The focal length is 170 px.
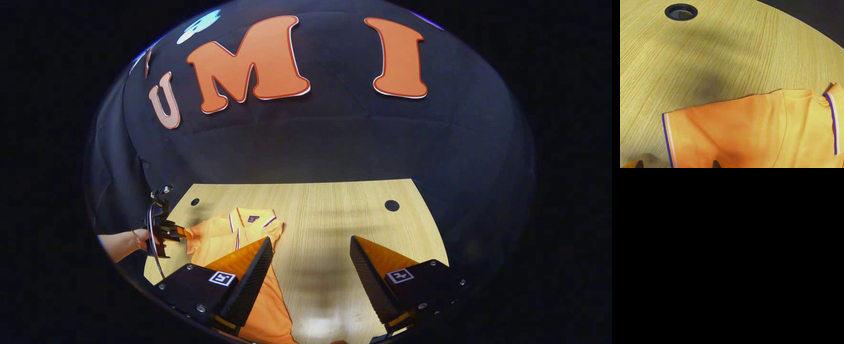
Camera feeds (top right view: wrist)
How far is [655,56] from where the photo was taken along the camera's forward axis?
19.7 cm

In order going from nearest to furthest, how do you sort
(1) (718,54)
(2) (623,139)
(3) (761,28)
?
(2) (623,139) < (1) (718,54) < (3) (761,28)

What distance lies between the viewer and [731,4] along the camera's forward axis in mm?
300

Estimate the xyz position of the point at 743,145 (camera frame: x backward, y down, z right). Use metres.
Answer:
(-0.173, 0.075, 0.016)

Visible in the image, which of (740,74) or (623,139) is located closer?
(623,139)

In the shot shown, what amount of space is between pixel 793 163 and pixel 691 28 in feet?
0.85

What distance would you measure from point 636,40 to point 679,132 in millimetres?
162

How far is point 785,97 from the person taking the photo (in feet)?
0.72

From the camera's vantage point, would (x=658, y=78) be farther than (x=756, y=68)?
No

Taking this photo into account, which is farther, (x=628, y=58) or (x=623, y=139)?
(x=628, y=58)

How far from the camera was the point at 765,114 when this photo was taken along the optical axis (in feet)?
0.65

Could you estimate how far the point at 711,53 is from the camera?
22.1 centimetres

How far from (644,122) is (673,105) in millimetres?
40

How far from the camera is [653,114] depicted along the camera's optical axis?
6.25 inches

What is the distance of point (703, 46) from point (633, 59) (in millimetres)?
100

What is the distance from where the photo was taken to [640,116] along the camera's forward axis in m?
0.15

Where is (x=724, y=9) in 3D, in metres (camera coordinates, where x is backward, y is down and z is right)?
(-0.286, -0.160, -0.003)

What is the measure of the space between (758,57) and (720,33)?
0.07m

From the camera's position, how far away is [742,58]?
0.753 ft

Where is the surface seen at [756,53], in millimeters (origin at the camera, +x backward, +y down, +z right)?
(-241, -50, 38)

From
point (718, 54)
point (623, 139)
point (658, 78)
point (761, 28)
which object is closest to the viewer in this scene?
point (623, 139)

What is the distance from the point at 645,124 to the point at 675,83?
6.3 centimetres

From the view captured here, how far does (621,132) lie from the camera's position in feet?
0.45
